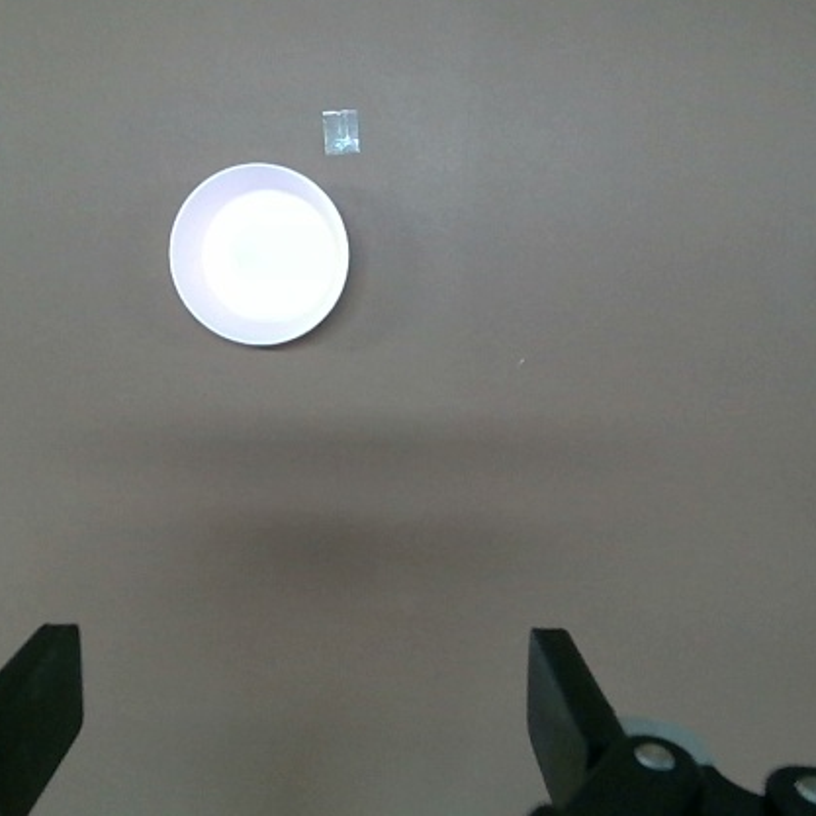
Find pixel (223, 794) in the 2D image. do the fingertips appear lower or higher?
higher
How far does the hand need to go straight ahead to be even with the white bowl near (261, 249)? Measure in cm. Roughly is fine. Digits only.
39
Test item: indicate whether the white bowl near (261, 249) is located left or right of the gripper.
left
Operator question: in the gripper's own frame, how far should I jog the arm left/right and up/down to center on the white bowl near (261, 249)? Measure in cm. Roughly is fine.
6 to the left and 10 up
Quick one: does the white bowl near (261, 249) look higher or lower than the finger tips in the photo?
higher
